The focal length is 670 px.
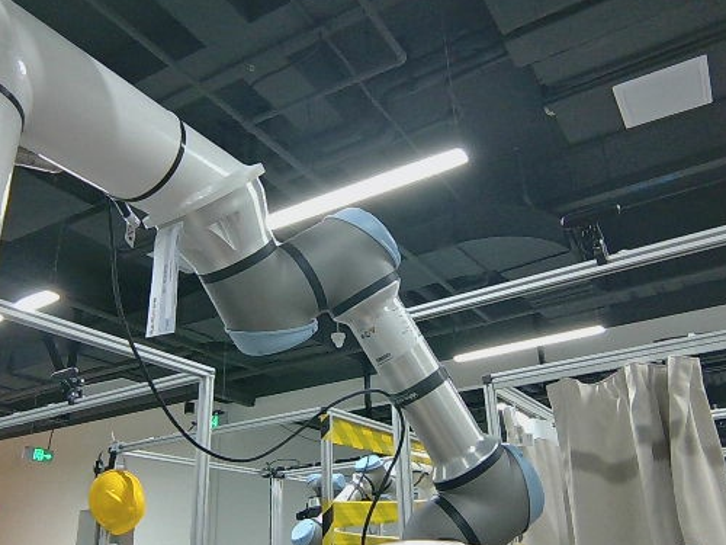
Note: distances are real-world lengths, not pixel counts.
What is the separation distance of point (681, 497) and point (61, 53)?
166.8 cm

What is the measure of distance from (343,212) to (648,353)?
1274mm

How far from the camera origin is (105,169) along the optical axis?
72.9 cm

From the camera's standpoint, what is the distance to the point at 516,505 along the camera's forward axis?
2.819 feet

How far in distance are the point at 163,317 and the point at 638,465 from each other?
1457 millimetres

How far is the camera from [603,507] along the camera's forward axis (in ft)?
5.98

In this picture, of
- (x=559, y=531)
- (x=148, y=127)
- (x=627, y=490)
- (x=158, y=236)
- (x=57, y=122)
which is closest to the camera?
(x=57, y=122)

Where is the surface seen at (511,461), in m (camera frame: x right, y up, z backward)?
(0.198, -0.251, -0.886)

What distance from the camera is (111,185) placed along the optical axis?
0.76m

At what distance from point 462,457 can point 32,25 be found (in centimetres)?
69.7

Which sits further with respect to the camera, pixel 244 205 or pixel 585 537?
pixel 585 537

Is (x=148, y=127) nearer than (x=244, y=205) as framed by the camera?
Yes

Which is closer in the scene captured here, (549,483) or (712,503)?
(712,503)

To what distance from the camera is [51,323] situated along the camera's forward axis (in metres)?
1.53

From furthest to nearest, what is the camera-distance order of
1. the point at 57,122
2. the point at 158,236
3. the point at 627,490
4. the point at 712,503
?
the point at 627,490, the point at 712,503, the point at 158,236, the point at 57,122

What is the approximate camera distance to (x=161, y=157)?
2.495 ft

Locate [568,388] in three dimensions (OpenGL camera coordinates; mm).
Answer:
(613, -347, -1997)

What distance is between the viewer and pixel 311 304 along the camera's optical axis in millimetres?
912

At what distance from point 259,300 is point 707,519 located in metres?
1.36

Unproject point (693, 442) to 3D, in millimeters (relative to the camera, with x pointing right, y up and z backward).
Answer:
(849, -437, -1715)

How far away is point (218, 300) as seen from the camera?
2.925 feet

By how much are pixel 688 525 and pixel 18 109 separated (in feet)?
5.52

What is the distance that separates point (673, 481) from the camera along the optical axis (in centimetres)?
172.0
